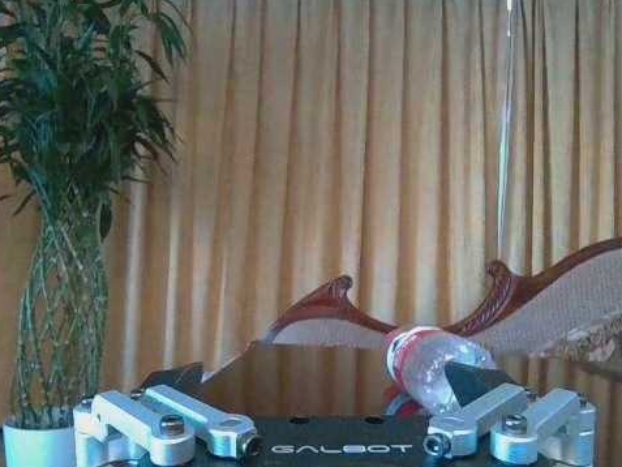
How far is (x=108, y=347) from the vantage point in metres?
2.418

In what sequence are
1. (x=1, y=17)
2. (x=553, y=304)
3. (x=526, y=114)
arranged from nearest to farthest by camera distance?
(x=553, y=304), (x=1, y=17), (x=526, y=114)

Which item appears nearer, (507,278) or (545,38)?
(507,278)

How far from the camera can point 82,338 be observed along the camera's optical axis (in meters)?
1.909

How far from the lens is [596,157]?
240.0 centimetres

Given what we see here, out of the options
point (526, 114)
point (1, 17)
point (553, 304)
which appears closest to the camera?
point (553, 304)

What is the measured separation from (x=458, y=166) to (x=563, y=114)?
55.0 cm

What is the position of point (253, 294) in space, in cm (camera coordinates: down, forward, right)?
(29.1, 244.9, -27.5)

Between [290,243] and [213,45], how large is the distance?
1.048 meters

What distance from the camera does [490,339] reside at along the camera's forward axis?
180.3 cm

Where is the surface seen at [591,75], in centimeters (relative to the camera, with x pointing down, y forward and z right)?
(-73.8, 243.3, 130.7)

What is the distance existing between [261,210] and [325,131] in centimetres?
48.8

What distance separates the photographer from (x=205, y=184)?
2.495 m

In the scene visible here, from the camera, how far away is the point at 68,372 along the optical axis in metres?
1.909

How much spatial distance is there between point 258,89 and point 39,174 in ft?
3.655

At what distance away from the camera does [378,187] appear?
2433 mm

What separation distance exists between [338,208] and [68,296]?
122.8 cm

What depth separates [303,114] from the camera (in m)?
2.491

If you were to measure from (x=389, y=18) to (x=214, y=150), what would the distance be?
3.444ft

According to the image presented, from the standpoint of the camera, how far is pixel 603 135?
240.7cm

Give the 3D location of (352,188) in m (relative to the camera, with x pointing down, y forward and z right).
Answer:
(-0.211, 2.440, 0.197)

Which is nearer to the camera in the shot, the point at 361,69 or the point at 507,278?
the point at 507,278
